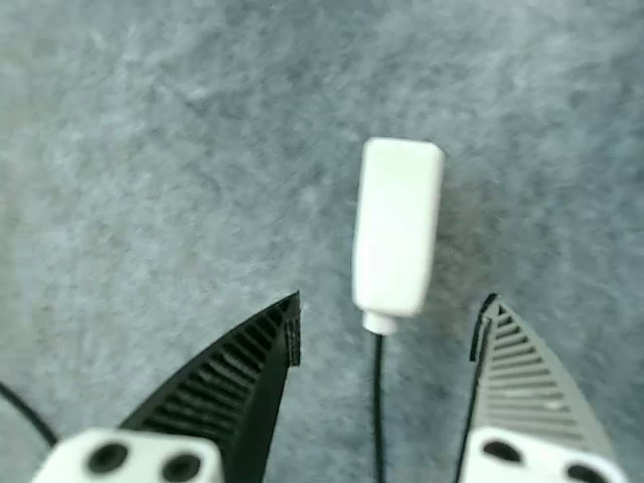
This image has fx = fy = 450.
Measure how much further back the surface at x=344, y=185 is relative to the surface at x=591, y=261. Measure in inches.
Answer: ~1.1in.
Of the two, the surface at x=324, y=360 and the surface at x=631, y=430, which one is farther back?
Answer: The surface at x=324, y=360.
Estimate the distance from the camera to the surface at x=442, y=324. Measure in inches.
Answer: ~5.8in.
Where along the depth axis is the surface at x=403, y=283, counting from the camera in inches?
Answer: ~4.8in.
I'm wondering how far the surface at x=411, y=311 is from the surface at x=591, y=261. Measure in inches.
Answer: ~2.2in.
